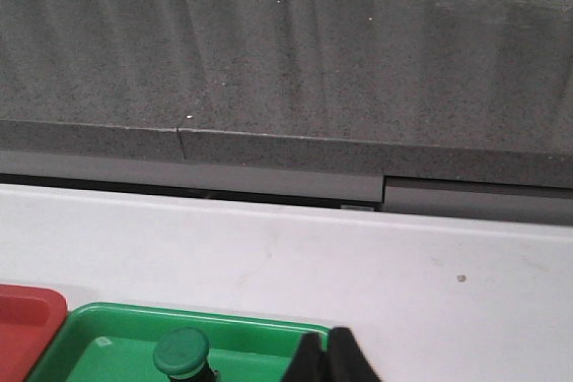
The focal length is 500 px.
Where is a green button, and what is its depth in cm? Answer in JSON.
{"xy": [181, 351], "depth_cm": 34.7}
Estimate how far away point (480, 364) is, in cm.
42.4
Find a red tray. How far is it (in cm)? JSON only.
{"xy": [32, 312], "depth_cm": 45.5}
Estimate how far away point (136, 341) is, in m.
0.448
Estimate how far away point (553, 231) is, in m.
0.544
